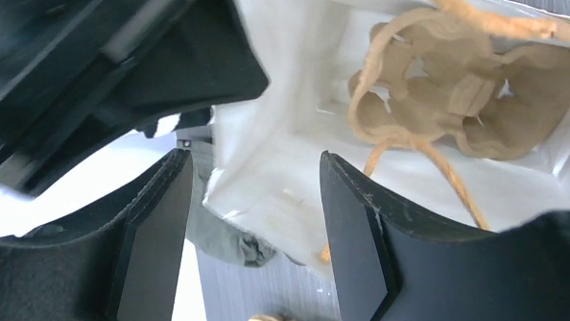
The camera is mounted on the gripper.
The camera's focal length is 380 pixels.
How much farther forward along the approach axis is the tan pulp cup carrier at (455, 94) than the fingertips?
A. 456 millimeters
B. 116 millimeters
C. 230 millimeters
B
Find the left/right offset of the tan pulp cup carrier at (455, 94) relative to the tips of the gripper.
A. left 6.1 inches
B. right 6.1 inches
B
